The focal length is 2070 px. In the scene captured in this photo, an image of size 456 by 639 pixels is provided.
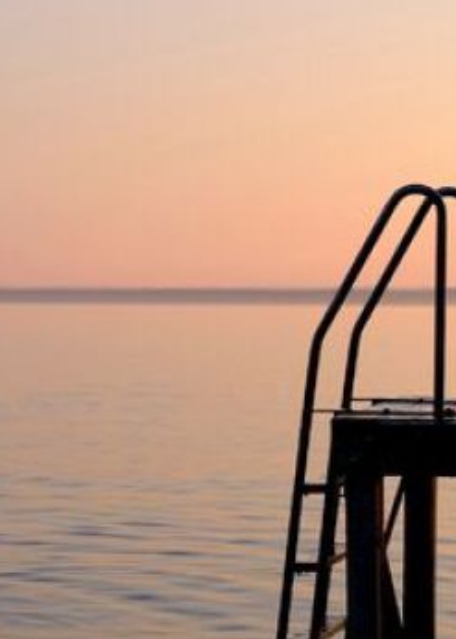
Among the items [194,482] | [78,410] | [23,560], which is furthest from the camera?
[78,410]

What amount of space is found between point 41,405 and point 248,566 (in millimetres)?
27568

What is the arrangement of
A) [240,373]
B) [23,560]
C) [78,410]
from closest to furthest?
[23,560], [78,410], [240,373]

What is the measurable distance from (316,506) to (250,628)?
13073mm

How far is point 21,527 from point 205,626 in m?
7.83

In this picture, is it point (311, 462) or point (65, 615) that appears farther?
point (311, 462)

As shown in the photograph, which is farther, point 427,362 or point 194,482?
point 427,362

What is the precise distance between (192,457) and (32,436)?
5103 mm

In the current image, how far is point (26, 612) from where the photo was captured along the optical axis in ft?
62.4

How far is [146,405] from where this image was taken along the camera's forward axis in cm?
5012

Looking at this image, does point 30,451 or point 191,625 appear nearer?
point 191,625

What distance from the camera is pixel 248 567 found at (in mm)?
22476

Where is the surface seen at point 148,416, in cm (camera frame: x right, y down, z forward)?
(-177, 216, 4615)

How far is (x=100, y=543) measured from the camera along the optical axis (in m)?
24.4

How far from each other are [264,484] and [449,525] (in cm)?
490

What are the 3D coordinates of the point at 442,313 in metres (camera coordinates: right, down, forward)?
(1.28, -0.04, 12.45)

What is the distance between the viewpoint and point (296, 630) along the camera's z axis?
59.7 feet

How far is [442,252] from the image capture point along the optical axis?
42.2 ft

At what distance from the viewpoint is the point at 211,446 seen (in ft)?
126

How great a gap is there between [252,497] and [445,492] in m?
4.20

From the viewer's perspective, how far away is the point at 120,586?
822 inches

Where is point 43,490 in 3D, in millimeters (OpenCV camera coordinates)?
(-2726, 2524, 30500)

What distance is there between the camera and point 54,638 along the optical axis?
57.8 feet
